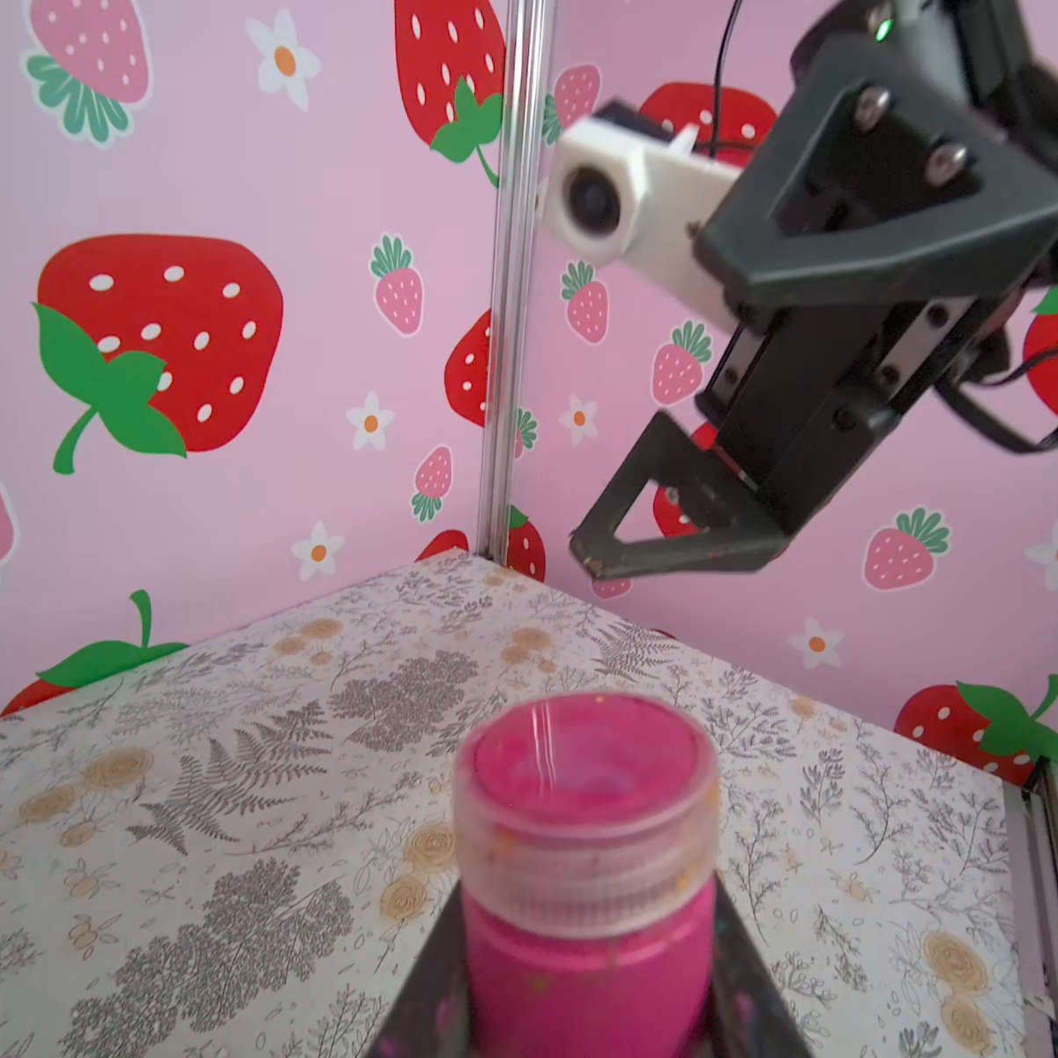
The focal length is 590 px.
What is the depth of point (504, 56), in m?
0.693
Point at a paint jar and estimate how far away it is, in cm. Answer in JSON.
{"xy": [566, 986], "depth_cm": 6.5}
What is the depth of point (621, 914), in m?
0.065
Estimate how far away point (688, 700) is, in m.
0.620
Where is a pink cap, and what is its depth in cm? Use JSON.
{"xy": [548, 843], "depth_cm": 6.3}
